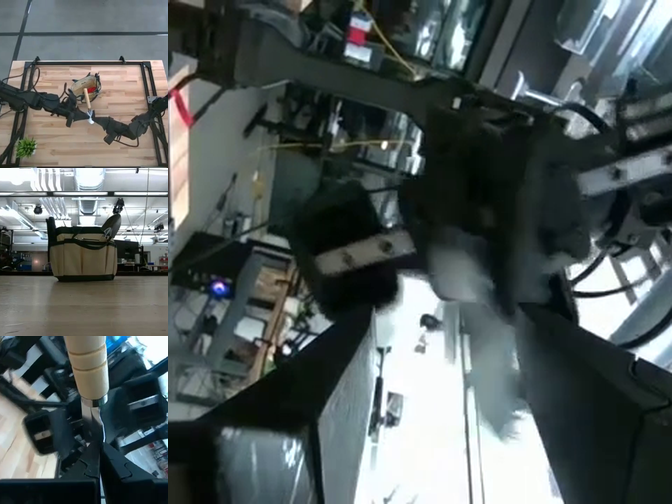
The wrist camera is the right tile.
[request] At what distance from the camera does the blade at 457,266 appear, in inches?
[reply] ~8.1 inches
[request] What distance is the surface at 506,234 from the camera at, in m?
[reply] ~0.178 meters
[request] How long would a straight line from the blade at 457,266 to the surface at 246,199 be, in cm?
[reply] ~504.0 centimeters
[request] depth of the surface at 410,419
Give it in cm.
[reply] ~359.4 centimeters
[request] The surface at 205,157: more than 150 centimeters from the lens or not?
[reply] yes
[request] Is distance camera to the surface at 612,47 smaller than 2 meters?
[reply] no
